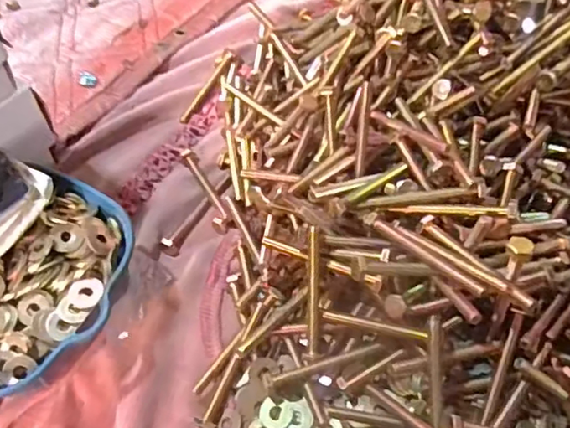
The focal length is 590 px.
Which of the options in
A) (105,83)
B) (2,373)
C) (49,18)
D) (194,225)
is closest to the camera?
(2,373)

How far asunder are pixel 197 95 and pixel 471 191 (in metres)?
0.328

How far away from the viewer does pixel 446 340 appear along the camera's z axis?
0.442 meters

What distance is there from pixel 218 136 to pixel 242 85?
2.82 inches

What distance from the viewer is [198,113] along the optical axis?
2.086 feet

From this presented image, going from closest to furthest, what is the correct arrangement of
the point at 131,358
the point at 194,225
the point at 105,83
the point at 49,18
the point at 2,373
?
the point at 2,373 < the point at 131,358 < the point at 194,225 < the point at 105,83 < the point at 49,18

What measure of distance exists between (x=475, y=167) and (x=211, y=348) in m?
0.271

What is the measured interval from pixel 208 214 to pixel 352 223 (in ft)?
0.475

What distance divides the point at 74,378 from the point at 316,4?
52.4 cm

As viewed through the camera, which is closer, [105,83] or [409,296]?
[409,296]

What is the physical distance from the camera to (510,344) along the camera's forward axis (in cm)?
42.4

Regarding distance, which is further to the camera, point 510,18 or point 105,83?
point 105,83

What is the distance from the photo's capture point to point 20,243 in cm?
45.6

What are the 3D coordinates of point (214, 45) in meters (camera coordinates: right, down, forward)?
(-0.085, -0.197, 0.705)

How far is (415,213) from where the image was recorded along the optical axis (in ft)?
1.517

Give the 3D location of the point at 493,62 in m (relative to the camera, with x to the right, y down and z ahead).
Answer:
(0.192, -0.139, 0.562)

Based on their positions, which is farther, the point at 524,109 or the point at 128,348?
the point at 524,109

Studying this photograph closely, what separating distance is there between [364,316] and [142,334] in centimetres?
18.1

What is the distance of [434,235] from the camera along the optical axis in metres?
0.449

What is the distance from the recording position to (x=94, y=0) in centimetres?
76.6

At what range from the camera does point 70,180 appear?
48.0 cm

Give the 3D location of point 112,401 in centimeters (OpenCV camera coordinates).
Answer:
(-13.5, 14.7, 44.3)

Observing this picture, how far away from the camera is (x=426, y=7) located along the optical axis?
0.535 meters
